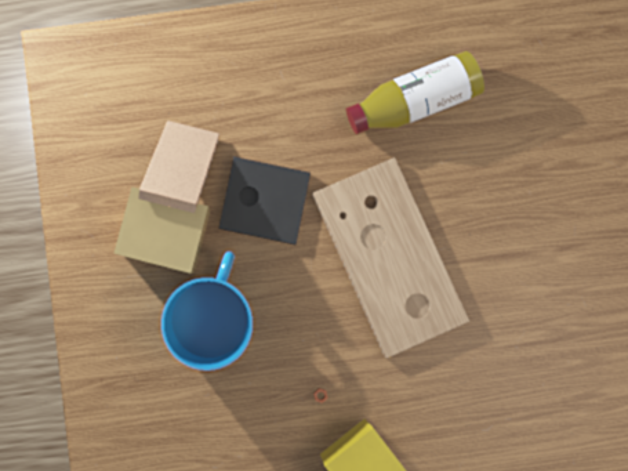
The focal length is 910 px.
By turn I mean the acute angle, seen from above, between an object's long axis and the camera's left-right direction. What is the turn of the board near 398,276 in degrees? 66
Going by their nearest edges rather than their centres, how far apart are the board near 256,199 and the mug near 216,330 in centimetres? 3
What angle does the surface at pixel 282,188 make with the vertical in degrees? 90
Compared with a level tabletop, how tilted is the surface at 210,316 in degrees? 0
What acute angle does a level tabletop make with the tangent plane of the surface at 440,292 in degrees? 0
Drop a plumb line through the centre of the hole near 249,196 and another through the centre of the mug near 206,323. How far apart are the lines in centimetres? 13
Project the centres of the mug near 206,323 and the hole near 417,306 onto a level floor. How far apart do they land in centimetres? 22
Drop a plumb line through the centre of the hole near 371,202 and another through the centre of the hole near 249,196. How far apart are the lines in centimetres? 13
